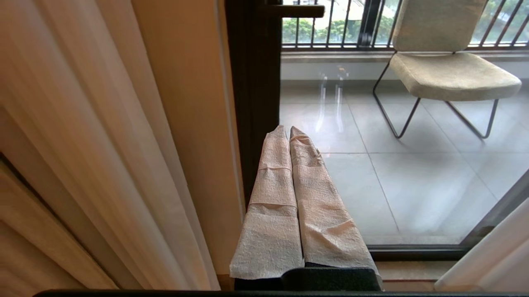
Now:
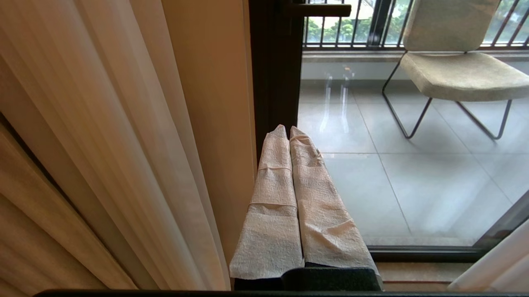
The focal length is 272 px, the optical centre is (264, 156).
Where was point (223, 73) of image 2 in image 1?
[199, 75]
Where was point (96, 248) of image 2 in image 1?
[76, 251]
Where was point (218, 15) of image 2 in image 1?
[191, 16]
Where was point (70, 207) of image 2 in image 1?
[47, 210]
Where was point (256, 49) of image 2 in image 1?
[235, 50]
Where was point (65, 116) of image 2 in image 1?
[32, 120]
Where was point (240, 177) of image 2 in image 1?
[222, 179]
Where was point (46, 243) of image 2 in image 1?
[24, 247]
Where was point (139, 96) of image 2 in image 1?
[109, 100]
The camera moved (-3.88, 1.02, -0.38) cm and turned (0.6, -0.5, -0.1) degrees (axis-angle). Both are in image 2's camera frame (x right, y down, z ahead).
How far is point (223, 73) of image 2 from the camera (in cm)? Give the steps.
Match in image 1: (199, 75)
Lens distortion: small
Corrected for the turn = (199, 75) rotated by (-0.6, 0.5, 0.1) degrees = (202, 78)
Shift in x = 202 - 223 = -21 px
Pixels from centre = 202 - 264 = -62 px
Depth = (focal length * move right - pixels from centre * move ahead) / shift = (272 * (-3.88) - (-62) * (-0.38)) / (-21) = (-1055.36 - 23.56) / (-21) = -1078.92 / (-21) = 51.4 cm
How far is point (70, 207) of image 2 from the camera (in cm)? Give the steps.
Match in image 1: (47, 210)
Lens distortion: small
Corrected for the turn = (47, 210) rotated by (-0.6, 0.5, 0.1) degrees = (50, 212)
Shift in x = 50 - 70 = -20 px
Pixels from centre = 50 - 264 = -214 px
Depth = (focal length * move right - pixels from centre * move ahead) / shift = (272 * (-3.88) - (-214) * (-0.38)) / (-20) = (-1055.36 - 81.32) / (-20) = -1136.68 / (-20) = 56.8 cm
